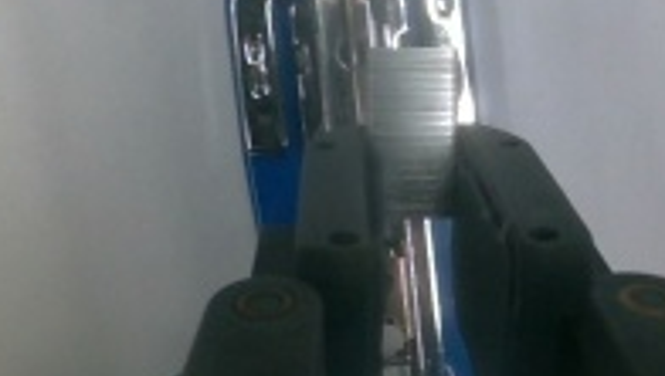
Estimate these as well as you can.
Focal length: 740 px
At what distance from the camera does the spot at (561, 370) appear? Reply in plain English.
Seen from the camera, the spot at (561, 370) lies at a depth of 75 mm.
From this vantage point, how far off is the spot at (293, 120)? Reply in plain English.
Seen from the camera, the spot at (293, 120) lies at a depth of 166 mm.
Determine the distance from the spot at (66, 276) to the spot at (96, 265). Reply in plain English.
The distance separating the spot at (66, 276) and the spot at (96, 265) is roughly 8 mm.
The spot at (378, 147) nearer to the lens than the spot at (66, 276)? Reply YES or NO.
YES.
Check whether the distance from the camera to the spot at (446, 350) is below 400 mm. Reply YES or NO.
YES.
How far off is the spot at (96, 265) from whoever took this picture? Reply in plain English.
The range from the camera to the spot at (96, 265) is 190 mm.
